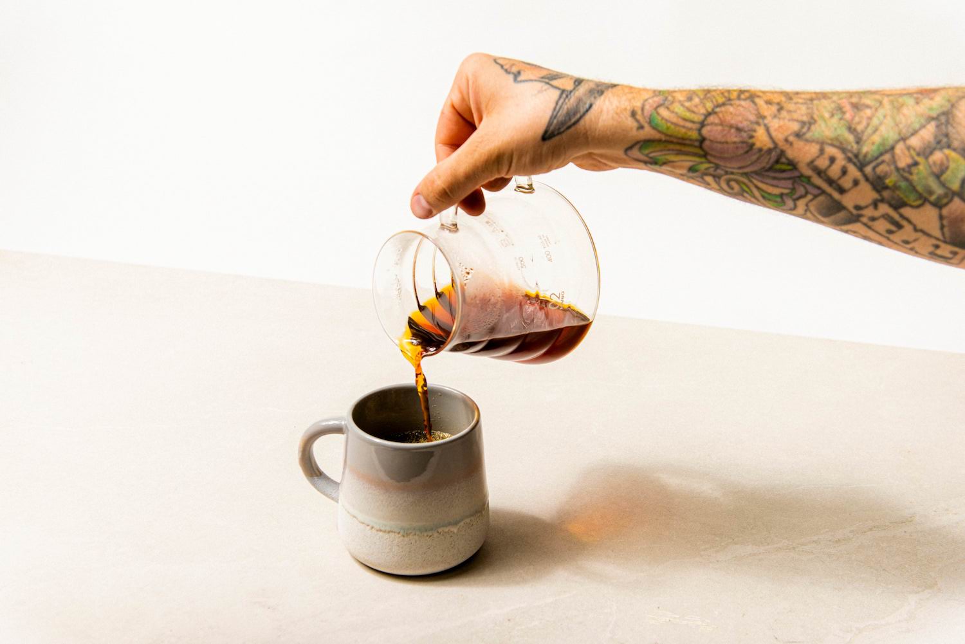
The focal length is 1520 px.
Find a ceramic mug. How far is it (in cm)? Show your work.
Position in the image: (406, 481)
Edges: (372, 392), (441, 570)
Size in the image = sqrt((441 - 372)**2 + (570 - 392)**2) = 191 px
True size ~ 11.0 cm
Depth = focal length * true size / size in the image = 1520 * 11.0 / 191 = 87.5 cm
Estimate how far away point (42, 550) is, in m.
0.918
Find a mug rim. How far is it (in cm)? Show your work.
Position in the image: (412, 445)
Edges: (345, 420), (478, 417)
Size in the image = sqrt((478 - 345)**2 + (420 - 417)**2) = 133 px
True size ~ 7.7 cm
Depth = focal length * true size / size in the image = 1520 * 7.7 / 133 = 88.0 cm
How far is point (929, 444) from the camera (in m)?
1.065
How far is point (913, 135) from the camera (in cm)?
89.9
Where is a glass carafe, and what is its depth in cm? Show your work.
Position in the image: (492, 279)
Edges: (374, 300), (596, 262)
Size in the image = sqrt((596 - 374)**2 + (300 - 262)**2) = 225 px
True size ~ 13.8 cm
Depth = focal length * true size / size in the image = 1520 * 13.8 / 225 = 93.2 cm
